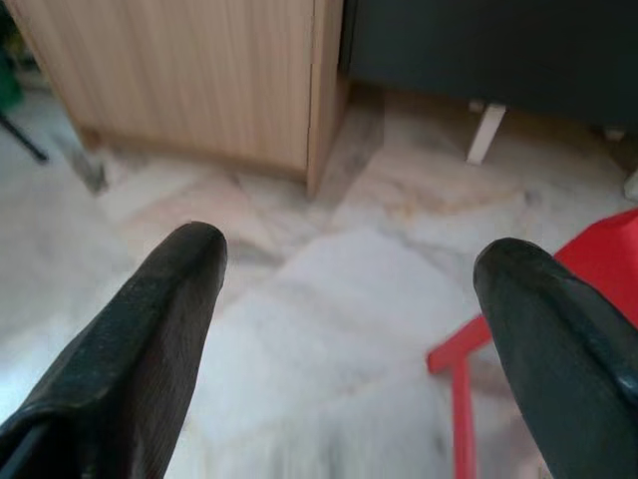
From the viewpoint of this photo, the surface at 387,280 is 80.3cm away.
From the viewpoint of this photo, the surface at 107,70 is 77.8cm away.
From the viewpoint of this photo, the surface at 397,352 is 70.9cm away.
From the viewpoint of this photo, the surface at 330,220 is 88.8cm away.
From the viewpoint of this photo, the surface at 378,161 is 101.3cm away.
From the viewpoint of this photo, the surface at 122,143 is 96.5cm away.
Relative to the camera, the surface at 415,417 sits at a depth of 64.1cm.
